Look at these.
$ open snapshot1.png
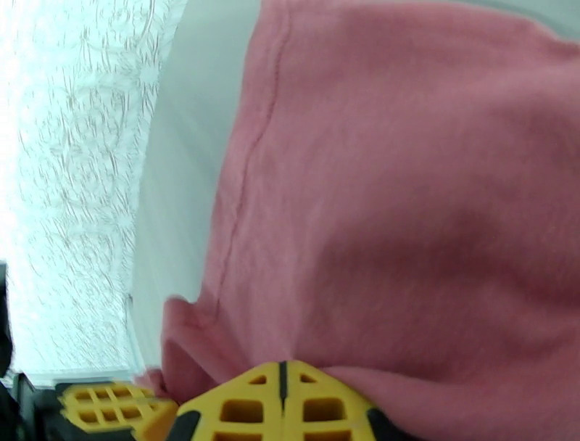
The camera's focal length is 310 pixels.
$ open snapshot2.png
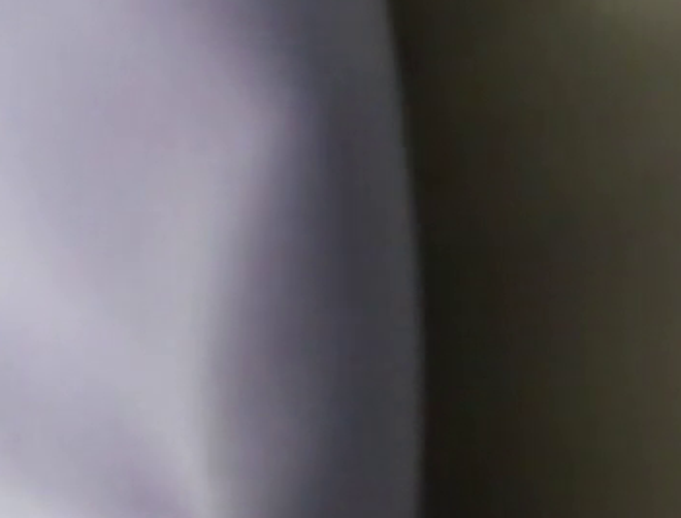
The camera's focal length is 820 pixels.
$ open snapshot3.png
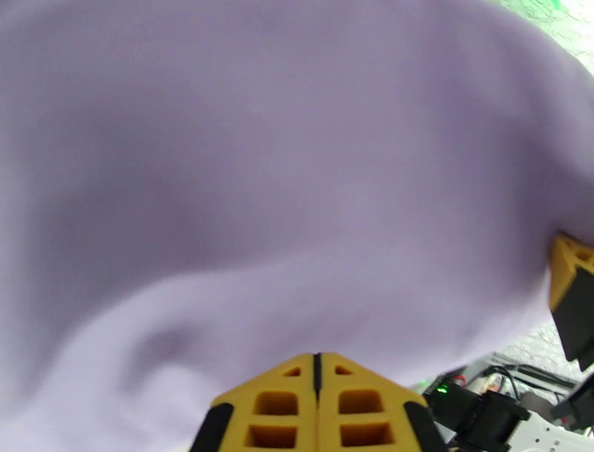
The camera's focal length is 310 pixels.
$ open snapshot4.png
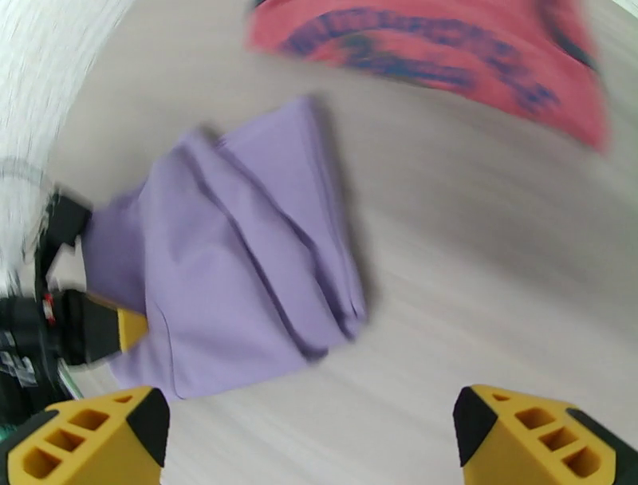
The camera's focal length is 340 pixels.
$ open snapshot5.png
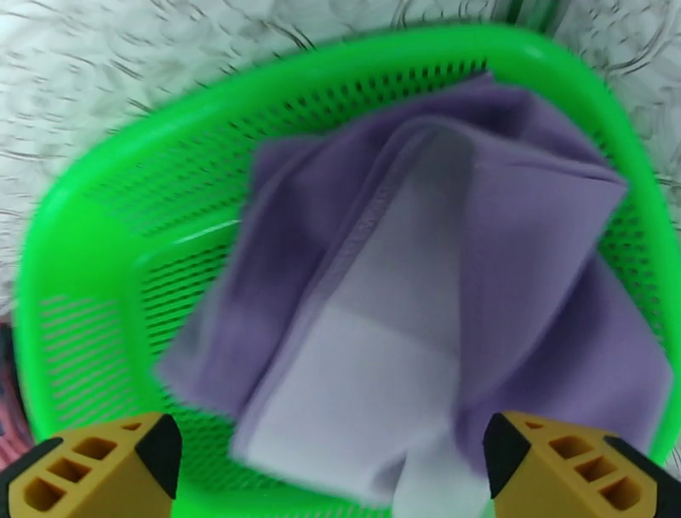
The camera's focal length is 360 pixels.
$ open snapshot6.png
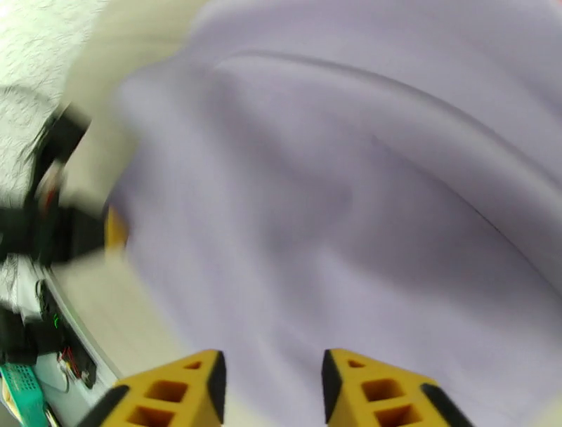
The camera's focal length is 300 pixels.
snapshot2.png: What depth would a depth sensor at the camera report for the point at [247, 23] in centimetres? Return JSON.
{"value_cm": 6.7}

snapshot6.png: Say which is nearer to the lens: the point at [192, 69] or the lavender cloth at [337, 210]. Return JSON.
{"value": "lavender cloth at [337, 210]"}

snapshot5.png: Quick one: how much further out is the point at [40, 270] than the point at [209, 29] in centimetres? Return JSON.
{"value_cm": 2.7}

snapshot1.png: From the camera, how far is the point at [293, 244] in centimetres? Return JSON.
{"value_cm": 10.2}

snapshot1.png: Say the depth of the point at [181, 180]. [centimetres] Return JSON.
{"value_cm": 19.6}

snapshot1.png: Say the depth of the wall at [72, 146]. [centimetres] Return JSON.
{"value_cm": 31.7}

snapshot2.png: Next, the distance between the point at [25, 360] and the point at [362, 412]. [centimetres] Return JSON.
{"value_cm": 6.4}

